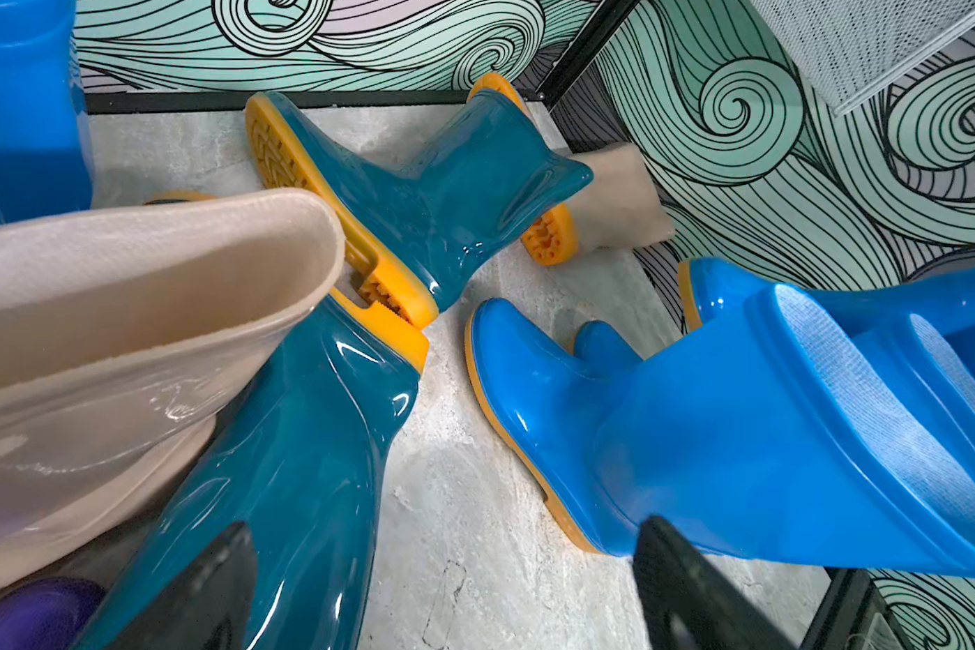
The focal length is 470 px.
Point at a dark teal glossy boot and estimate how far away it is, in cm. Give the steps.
Location: (290, 471)
Endpoints: (192, 471), (367, 590)
Apparent size = √((367 − 192)² + (590 − 471)²) = 212 px
Actual size ≈ 13.4 cm
Depth = focal length × actual size ÷ apparent size = 470 × 13.4 ÷ 212 = 29.7 cm
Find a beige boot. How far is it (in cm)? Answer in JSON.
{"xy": [611, 215], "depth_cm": 64.0}
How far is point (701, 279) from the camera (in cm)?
29.7
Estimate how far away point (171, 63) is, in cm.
45.3
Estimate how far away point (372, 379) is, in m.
0.354
